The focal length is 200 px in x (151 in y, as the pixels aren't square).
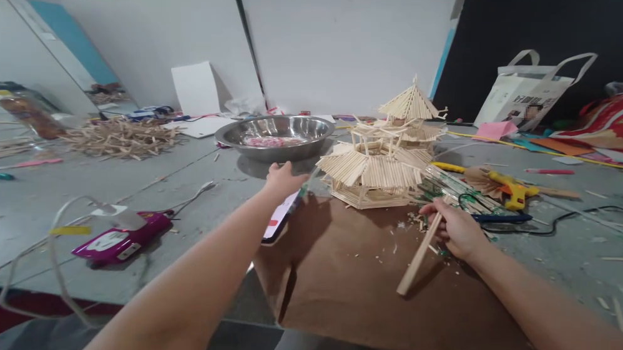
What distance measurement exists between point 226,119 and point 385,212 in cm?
91.4

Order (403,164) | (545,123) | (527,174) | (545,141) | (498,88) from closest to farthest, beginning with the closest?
(403,164) < (527,174) < (545,141) < (498,88) < (545,123)

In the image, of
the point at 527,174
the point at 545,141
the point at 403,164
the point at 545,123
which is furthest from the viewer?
the point at 545,123

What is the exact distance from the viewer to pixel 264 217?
11.67 inches

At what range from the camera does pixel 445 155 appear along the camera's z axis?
57.5 cm

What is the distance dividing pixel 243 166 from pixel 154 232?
0.919ft

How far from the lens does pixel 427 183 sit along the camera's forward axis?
43.4 cm

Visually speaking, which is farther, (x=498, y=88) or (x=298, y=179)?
(x=498, y=88)

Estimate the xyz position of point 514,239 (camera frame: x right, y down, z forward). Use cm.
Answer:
(35.0, 15.1, 29.1)

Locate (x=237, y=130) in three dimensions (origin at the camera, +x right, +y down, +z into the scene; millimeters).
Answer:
(-203, -170, 605)

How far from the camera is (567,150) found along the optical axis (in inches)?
19.77

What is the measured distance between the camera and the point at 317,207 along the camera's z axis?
0.425 meters

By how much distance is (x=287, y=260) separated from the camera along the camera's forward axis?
1.042ft

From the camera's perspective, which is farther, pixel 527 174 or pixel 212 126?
pixel 212 126

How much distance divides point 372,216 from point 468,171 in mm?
321

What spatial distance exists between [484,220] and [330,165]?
316 millimetres

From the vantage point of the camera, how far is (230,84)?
1.007m

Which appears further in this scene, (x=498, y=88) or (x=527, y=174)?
(x=498, y=88)

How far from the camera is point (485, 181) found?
0.406 metres

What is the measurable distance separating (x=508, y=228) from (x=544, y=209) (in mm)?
126

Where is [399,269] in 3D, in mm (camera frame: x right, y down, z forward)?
(127, 183, 280)

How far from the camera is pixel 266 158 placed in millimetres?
601

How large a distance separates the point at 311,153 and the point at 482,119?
76.2 centimetres
